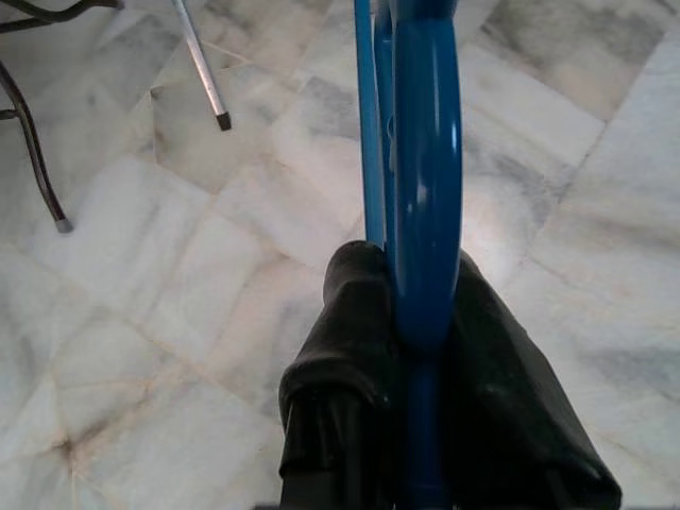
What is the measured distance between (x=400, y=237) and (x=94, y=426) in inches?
34.11

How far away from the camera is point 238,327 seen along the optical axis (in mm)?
755

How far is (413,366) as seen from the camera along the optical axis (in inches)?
2.51

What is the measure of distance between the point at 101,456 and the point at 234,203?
1.632ft

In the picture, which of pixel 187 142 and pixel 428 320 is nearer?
pixel 428 320

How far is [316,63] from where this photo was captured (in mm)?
927

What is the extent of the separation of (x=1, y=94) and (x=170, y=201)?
0.556 meters

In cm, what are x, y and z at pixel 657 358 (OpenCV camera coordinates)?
(47.9, 16.6, 64.2)

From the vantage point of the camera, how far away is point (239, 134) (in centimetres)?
89.4

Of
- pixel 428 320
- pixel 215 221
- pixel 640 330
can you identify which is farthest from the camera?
pixel 215 221

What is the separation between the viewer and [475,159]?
31.18 inches

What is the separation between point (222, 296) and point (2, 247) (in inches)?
20.40

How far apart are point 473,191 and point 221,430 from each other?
1.956ft

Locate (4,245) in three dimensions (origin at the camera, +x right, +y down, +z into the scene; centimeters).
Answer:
(-70.6, -0.6, 89.8)

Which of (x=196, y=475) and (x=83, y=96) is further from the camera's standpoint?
(x=83, y=96)

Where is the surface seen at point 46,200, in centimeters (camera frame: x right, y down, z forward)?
(-57.6, -9.5, 83.5)

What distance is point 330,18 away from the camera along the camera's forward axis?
96.6 centimetres

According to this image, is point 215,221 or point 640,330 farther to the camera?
point 215,221

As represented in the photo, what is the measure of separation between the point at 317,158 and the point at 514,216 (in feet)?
1.257

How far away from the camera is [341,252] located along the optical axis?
0.087m

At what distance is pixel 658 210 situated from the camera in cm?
71.6

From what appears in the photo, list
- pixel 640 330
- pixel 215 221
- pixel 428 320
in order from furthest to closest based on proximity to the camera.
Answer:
pixel 215 221, pixel 640 330, pixel 428 320

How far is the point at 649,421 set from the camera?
61.6cm
